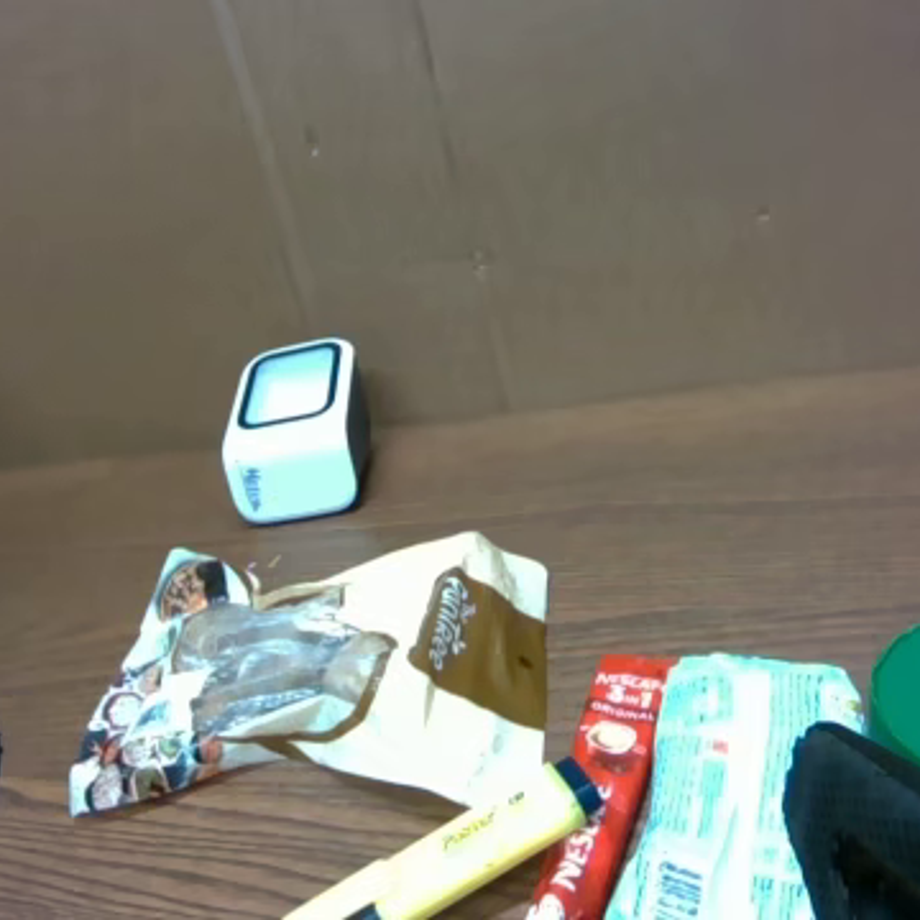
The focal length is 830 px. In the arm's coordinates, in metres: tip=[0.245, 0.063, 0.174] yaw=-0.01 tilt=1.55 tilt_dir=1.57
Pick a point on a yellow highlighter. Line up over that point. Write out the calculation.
Yellow highlighter: pixel (415, 882)
Going straight down, the gripper lands: below the image
Error right in the image ≈ -0.037 m
Error up in the image ≈ 0.113 m
Image right, in the arm's axes = (cos(yaw), sin(yaw)) = (cos(-0.01), sin(-0.01)) = (1.000, -0.010)
Image up, in the arm's axes = (-sin(yaw), cos(yaw)) = (0.010, 1.000)
Move = error right × image right + error up × image up = -0.037 × (1.000, -0.010) + 0.113 × (0.010, 1.000) = (-0.036, 0.113) m
Target = tip + move = (0.245, 0.063) + (-0.036, 0.113) = (0.209, 0.176) m
Length of the move = √((-0.036)² + 0.113²) = 0.119 m
Lined up already (within 0.02 m)? 0.119 ≥ 0.02, so no
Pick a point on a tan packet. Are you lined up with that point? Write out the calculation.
Tan packet: pixel (364, 673)
Going straight down, the gripper lands: below the image
Error right in the image ≈ -0.055 m
Error up in the image ≈ 0.205 m
Image right, in the arm's axes = (cos(yaw), sin(yaw)) = (cos(-0.01), sin(-0.01)) = (1.000, -0.010)
Image up, in the arm's axes = (-sin(yaw), cos(yaw)) = (0.010, 1.000)
Move = error right × image right + error up × image up = -0.055 × (1.000, -0.010) + 0.205 × (0.010, 1.000) = (-0.053, 0.206) m
Target = tip + move = (0.245, 0.063) + (-0.053, 0.206) = (0.192, 0.269) m
Length of the move = √((-0.053)² + 0.206²) = 0.213 m
Lined up (within 0.02 m)? 0.213 ≥ 0.02, so no
